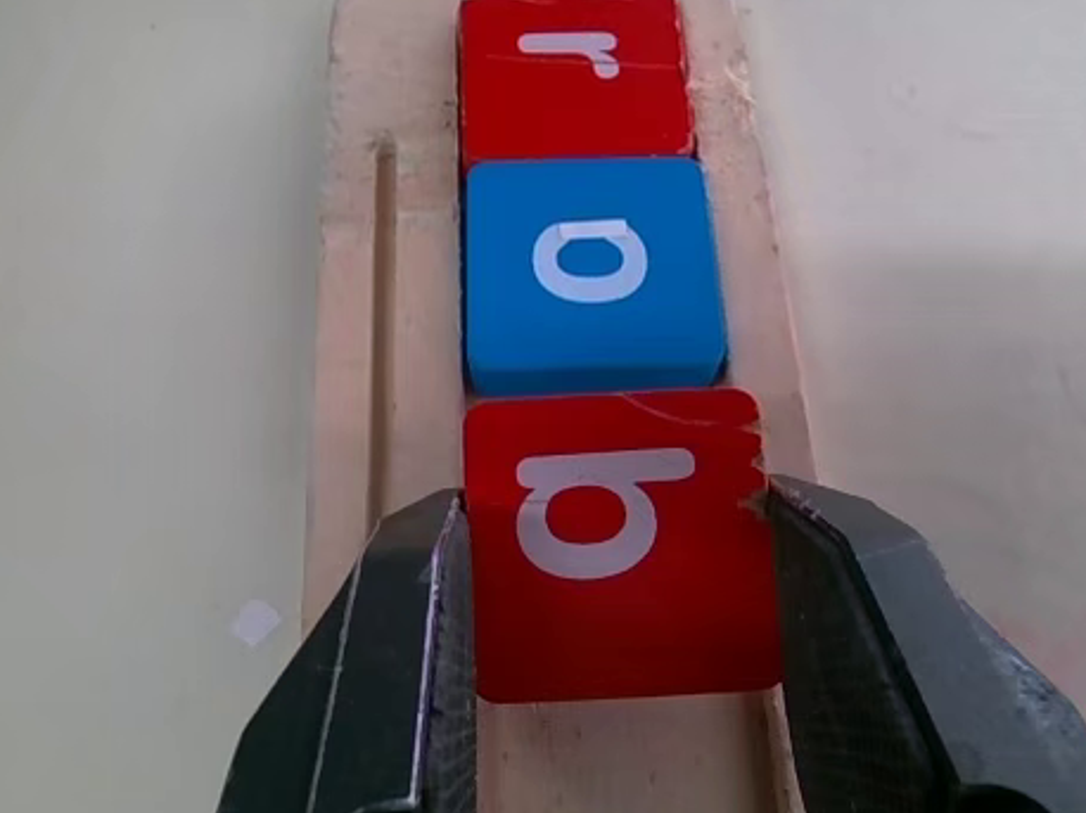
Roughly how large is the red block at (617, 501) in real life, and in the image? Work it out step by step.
True size ≈ 3.1 cm
Endpoints: (611, 393), (630, 696)
Apparent size = √((630 - 611)² + (696 - 393)²) = 304 px
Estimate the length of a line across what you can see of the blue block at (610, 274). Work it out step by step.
True size ≈ 3.1 cm
Endpoints: (465, 280), (717, 271)
Apparent size = √((717 - 465)² + (280 - 271)²) = 252 px
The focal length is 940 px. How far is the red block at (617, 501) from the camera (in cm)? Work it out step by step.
Depth = focal length × true size / apparent size = 940 × 3.1 / 304 = 9.6 cm
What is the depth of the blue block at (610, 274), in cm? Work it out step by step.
Depth = focal length × true size / apparent size = 940 × 3.1 / 252 = 11.6 cm
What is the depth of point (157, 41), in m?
0.142
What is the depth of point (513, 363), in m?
0.112
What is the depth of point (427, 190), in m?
0.126
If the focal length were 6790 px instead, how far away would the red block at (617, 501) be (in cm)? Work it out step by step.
Depth = focal length × true size / apparent size = 6790 × 3.1 / 304 = 69.2 cm
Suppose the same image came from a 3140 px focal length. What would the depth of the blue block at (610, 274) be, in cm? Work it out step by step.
Depth = focal length × true size / apparent size = 3140 × 3.1 / 252 = 38.6 cm
